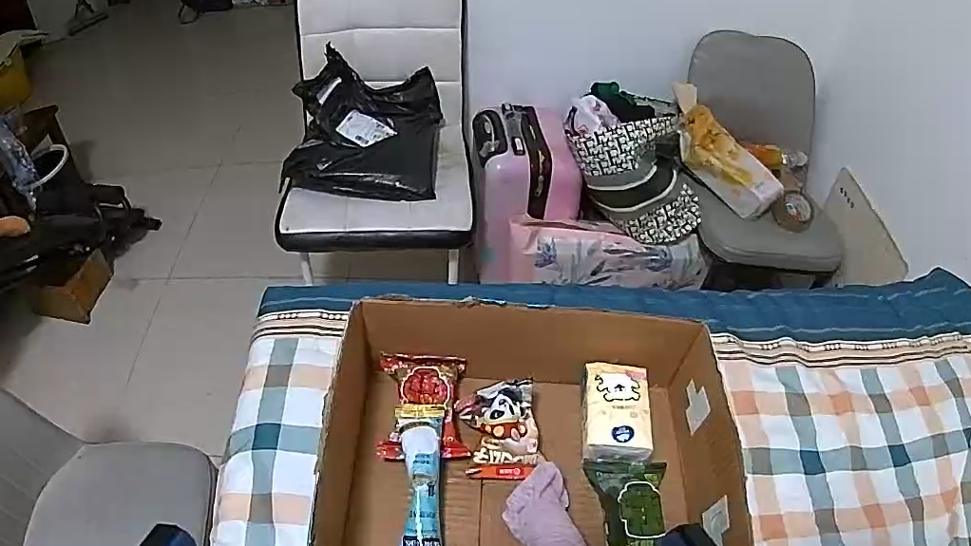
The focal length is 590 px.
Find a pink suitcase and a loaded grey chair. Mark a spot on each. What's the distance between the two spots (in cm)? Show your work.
Pink suitcase: at (530, 172), depth ≈ 127.5 cm
Loaded grey chair: at (759, 90), depth ≈ 123.1 cm
Difference in the image plane ≈ 69.7 cm
Depth difference = 127.5 - 123.1 = 4.4 cm
Total distance = √(difference in the image plane² + depth difference²) = √(69.7² + 4.4²) = 69.8 cm
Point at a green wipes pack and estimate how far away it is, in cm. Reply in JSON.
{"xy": [630, 514], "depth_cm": 47.4}
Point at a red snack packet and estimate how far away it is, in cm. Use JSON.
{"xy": [423, 385], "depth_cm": 57.8}
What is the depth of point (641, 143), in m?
1.184
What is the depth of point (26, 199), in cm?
162.5
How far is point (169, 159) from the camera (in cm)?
220.7
